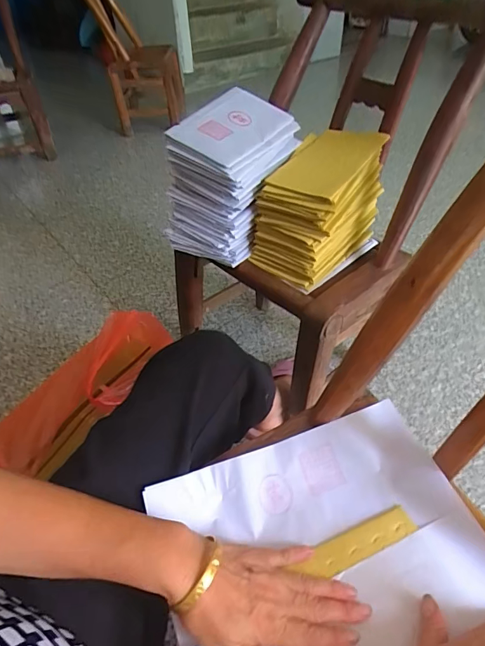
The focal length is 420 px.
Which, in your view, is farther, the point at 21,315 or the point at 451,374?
the point at 21,315

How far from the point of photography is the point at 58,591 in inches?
14.44

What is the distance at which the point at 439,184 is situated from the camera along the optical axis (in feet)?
2.101

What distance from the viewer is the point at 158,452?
40.3cm

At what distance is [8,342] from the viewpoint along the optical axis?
103.0cm

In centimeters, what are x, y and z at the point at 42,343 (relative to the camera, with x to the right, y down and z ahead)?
(-49.6, 5.1, 103.3)

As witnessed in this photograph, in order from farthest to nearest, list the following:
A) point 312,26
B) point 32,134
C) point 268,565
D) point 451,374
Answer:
point 32,134
point 451,374
point 312,26
point 268,565

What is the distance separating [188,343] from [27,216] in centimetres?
133.9

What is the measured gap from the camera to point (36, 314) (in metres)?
1.090

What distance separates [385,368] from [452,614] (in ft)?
2.112

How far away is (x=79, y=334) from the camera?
1.065 metres

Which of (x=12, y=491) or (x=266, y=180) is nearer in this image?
(x=12, y=491)

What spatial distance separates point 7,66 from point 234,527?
1950 mm

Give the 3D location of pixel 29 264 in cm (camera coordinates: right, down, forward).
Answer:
(-64.1, -17.5, 125.3)

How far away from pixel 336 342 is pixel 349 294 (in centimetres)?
7.9

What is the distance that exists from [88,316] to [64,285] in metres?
0.161

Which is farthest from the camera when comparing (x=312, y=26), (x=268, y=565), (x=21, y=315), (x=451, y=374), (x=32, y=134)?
(x=32, y=134)

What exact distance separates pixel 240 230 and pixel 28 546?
21.15 inches

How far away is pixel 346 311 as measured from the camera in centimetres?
63.0

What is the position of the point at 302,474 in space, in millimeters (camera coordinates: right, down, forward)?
(64, 163, 445)

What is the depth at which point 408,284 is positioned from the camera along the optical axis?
377 millimetres

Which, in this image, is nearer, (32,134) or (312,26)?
(312,26)

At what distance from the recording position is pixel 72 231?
1359 mm
